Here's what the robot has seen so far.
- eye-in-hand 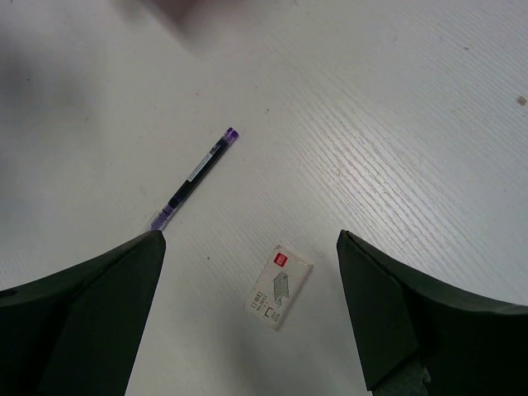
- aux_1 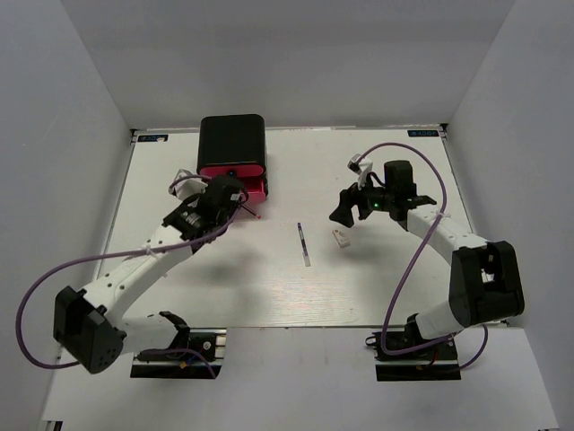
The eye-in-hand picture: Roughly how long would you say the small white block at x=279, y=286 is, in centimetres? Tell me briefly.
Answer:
Best guess, 5.3cm.
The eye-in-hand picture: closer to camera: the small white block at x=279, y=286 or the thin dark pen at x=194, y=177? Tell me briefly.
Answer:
the small white block
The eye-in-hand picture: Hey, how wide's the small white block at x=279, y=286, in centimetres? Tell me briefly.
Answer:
Somewhere near 3.0cm.
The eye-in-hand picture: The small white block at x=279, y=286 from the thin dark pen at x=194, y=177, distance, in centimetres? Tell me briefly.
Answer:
Roughly 11.5cm.
